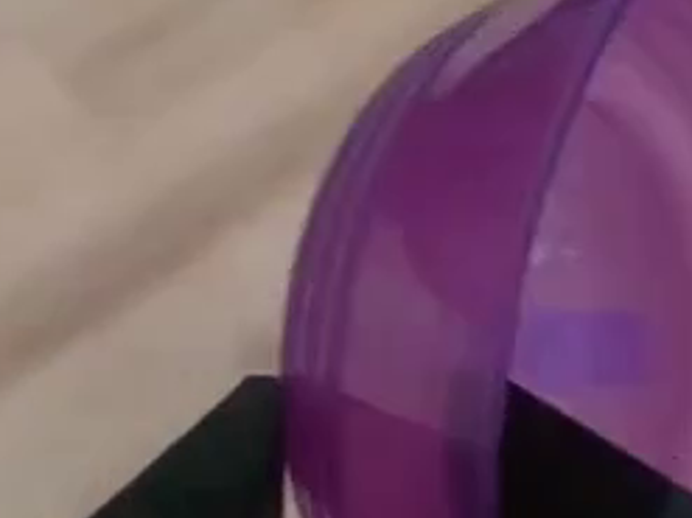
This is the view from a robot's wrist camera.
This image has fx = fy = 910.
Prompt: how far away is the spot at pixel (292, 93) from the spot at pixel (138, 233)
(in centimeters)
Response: Around 7.3 cm

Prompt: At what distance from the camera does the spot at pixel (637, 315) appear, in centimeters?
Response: Around 14.9 cm

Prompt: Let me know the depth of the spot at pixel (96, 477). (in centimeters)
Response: Around 26.5 cm

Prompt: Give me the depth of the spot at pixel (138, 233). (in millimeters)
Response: Around 287 mm

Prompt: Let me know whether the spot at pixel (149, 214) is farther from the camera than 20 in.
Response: Nope

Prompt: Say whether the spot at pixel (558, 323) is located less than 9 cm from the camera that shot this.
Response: Nope

